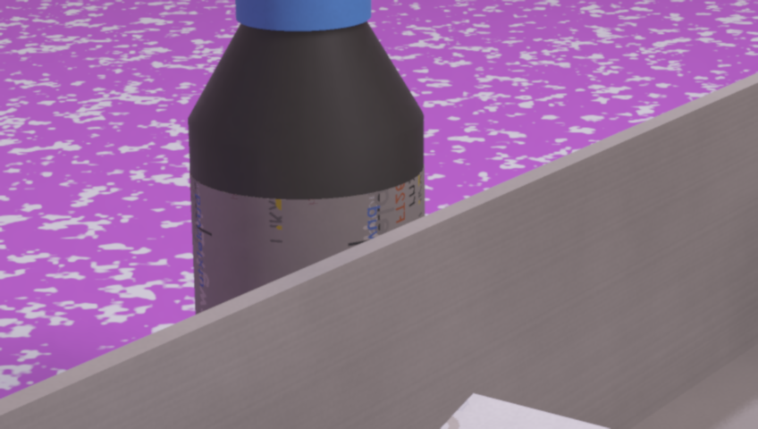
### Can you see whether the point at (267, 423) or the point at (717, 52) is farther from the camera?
The point at (717, 52).

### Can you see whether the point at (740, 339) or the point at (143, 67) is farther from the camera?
The point at (143, 67).

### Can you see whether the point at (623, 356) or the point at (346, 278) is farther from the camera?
The point at (623, 356).

